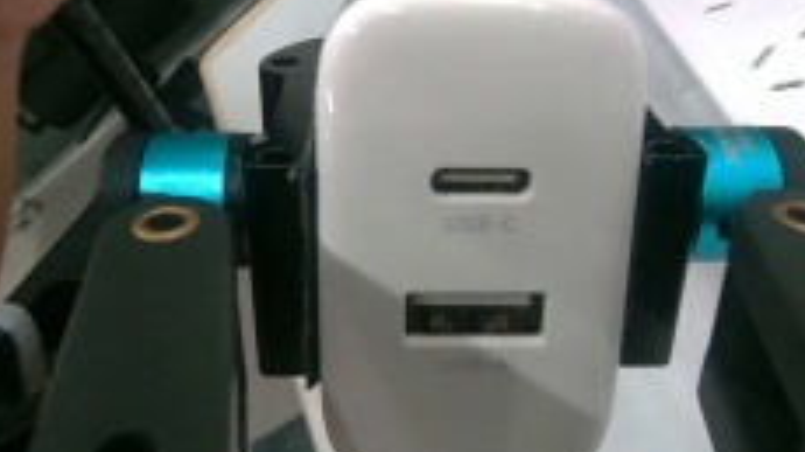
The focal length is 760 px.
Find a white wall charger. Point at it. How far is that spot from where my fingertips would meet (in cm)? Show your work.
Where the fingertips would meet: pixel (440, 183), depth ≈ 11.2 cm
White wall charger: pixel (481, 68), depth ≈ 7.4 cm
Ahead = object depth − fingertip depth = 7.4 − 11.2 = -3.8 cm
Right of the fingertips ≈ 0.1 cm
Down from the fingertips ≈ -1.3 cm
Distance = √(ahead² + right² + down²) = √((-3.8)² + 0.1² + (-1.3)²) = 4.0 cm
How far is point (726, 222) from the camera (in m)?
0.086
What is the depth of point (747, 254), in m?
0.072
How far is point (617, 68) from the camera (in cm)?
7.5
